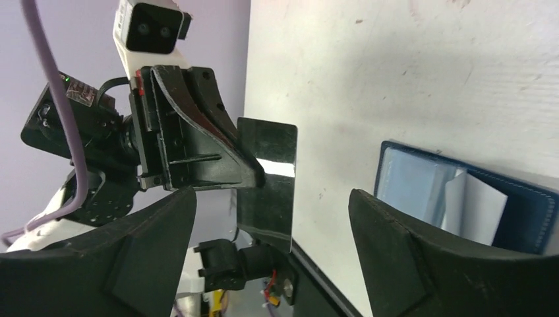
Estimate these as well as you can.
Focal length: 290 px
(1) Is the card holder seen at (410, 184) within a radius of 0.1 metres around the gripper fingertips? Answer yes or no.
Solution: No
